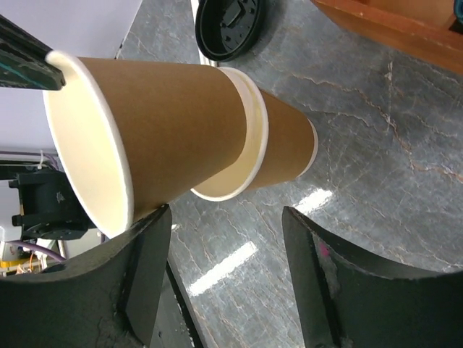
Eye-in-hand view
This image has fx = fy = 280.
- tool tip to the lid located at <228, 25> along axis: 0.232 metres
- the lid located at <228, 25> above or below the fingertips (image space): Above
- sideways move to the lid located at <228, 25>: Right: 0.002 metres
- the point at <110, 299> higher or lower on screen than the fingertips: Lower
